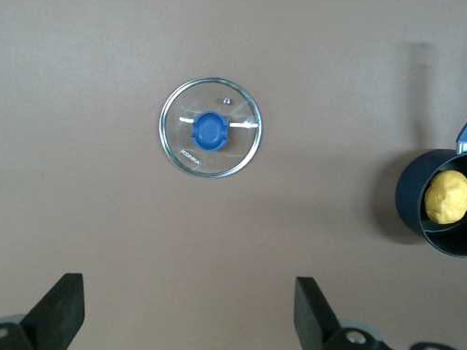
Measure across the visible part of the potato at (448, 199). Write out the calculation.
Real size: about 9.1 cm
Edge pixels: (448, 169), (448, 224)
Size in pixels = 224 - 169 = 55 px
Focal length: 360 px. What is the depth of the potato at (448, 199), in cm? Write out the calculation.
Distance = focal length * real size / size in pixels = 360 * 9.1 / 55 = 59.6 cm
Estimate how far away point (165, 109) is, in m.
0.611
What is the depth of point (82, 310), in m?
0.155
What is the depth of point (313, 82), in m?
0.607
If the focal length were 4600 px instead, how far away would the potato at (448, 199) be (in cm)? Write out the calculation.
Distance = focal length * real size / size in pixels = 4600 * 9.1 / 55 = 761.1 cm
